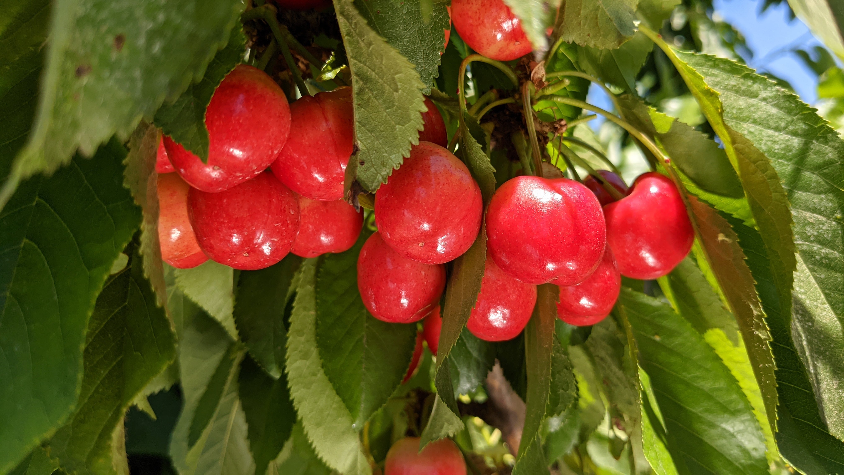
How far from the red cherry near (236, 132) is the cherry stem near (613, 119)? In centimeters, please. 8.6 cm
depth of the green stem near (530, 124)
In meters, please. 0.135 m
